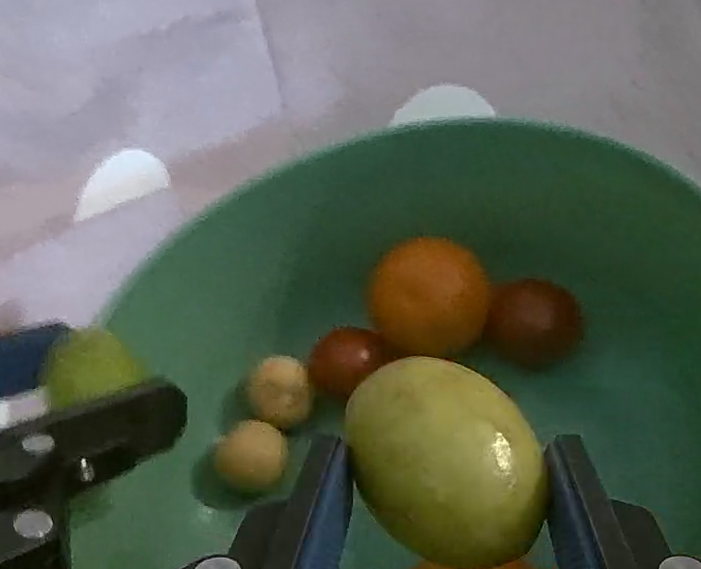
between the point at x=325, y=488 and the point at x=173, y=452 which is further from camera
It would be the point at x=173, y=452.
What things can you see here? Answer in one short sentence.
There is a green bowl holding orange, dark red and tan round items, a yellow-green fruit in a gripper, and another green round item at the left.
Compared with the yellow-green mango at x=447, y=473, is the point at x=497, y=235 farther from the camera?
yes
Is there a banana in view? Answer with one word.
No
Looking at this photo, what's the depth of the point at x=293, y=245?
It's about 24.2 cm away.
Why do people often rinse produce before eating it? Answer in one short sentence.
Rinsing helps remove dirt, germs and residues from the surface.
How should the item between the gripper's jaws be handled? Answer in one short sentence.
Hold it gently but firmly around its sides so it doesn't bruise or slip.
Need the closer of the point at x=560, y=308 and the point at x=146, y=556 to the camera.
I'd say the point at x=146, y=556.
